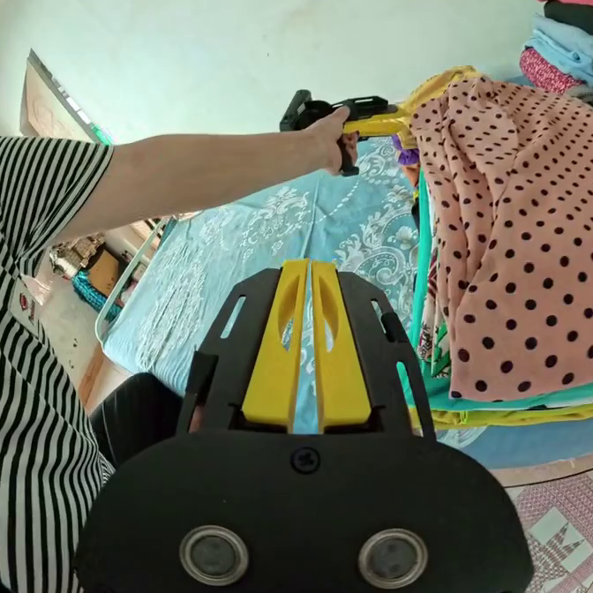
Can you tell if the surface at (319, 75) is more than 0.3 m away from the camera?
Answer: Yep
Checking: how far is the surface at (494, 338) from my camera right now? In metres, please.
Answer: 0.13 m
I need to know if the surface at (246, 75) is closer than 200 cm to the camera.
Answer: Yep
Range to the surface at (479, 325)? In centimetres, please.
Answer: 14 cm
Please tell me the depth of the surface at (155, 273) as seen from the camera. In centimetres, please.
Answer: 125 cm
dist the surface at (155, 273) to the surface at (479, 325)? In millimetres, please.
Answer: 1442 mm
